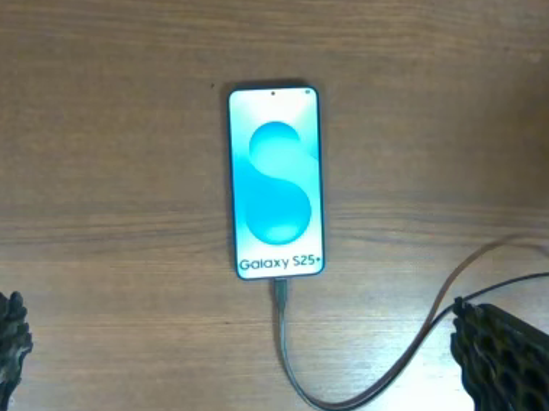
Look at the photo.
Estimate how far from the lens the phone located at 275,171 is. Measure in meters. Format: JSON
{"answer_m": 0.389}
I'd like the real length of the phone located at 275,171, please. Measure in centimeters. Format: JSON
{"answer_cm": 15.7}
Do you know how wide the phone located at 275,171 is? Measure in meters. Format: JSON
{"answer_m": 0.073}
